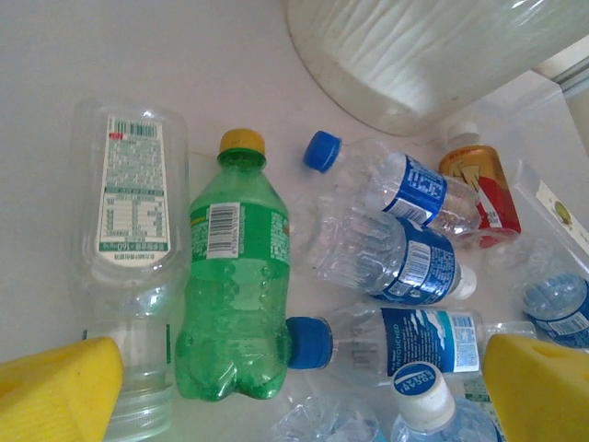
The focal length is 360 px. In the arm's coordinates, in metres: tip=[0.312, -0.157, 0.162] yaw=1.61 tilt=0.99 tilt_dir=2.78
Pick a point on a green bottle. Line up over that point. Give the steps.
Green bottle: at (235, 295)
Where the gripper would land: (197, 370)
Error right in the picture ≈ 0.013 m
Error up in the picture ≈ 0.036 m
Picture right, in the arm's axes = (cos(yaw), sin(yaw)) = (cos(1.61), sin(1.61)) = (-0.039, 0.999)
Picture up, in the arm's axes = (-sin(yaw), cos(yaw)) = (-0.999, -0.039)
Move = error right * picture right + error up * picture up = 0.013 * (-0.039, 0.999) + 0.036 * (-0.999, -0.039) = (-0.036, 0.012) m
New position = tip + move = (0.312, -0.157) + (-0.036, 0.012) = (0.276, -0.145) m
Length of the move = sqrt((-0.036)^2 + 0.012^2) = 0.038 m
Lined up before the move (within 0.02 m)? 0.038 >= 0.02, so no
